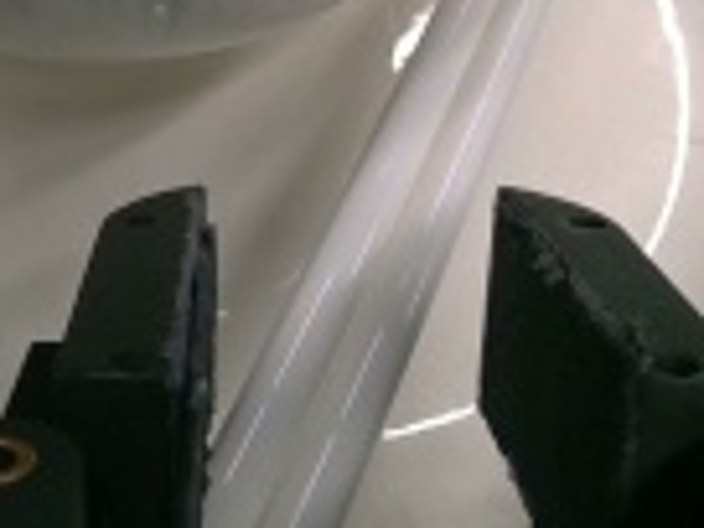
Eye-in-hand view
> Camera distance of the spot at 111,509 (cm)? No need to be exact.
7 centimeters
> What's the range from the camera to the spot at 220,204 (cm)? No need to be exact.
15 centimeters
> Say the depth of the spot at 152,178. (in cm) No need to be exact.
15 centimeters
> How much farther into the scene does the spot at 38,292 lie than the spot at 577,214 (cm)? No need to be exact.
5 centimeters
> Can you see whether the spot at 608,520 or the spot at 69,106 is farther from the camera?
The spot at 69,106
